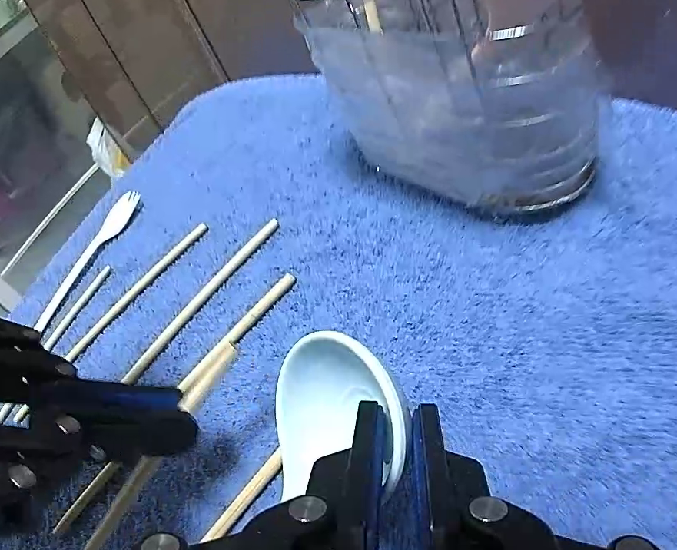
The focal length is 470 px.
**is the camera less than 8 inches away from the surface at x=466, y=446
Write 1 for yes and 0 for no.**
1

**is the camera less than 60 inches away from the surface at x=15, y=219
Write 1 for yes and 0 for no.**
1

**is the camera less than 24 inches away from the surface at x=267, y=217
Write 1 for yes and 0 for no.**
1

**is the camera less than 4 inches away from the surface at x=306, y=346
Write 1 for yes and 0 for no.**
0

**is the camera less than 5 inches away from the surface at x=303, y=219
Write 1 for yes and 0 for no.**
0

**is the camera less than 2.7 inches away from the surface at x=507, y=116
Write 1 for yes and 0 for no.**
0

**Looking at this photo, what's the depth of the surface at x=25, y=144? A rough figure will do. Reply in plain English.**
Approximately 38 inches.

